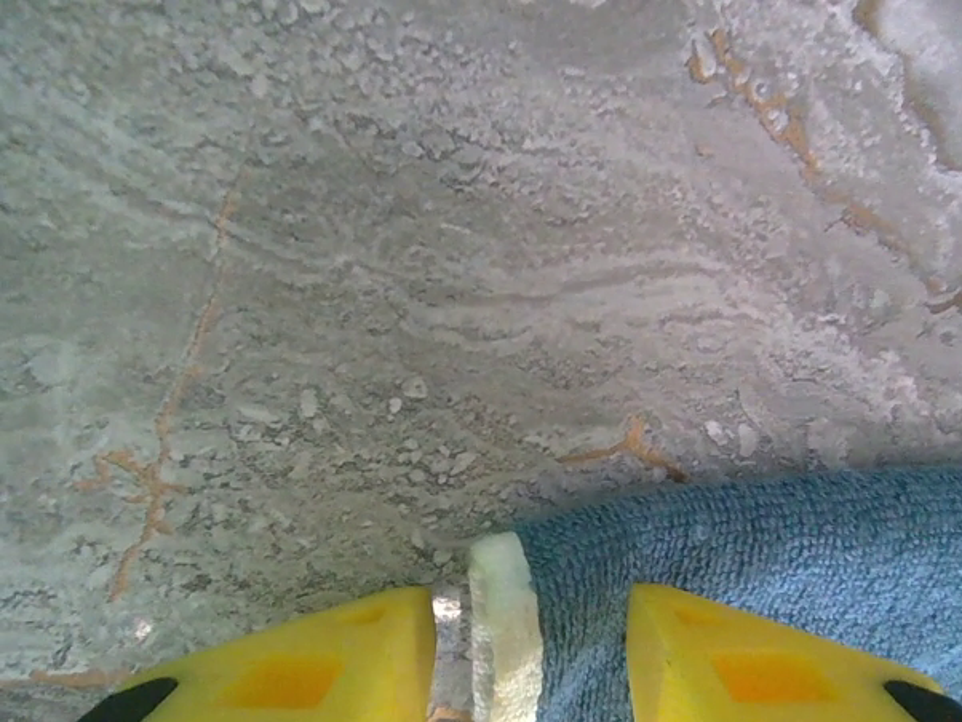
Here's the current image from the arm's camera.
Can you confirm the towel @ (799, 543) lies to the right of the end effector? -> yep
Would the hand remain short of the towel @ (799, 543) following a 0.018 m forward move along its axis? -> nope
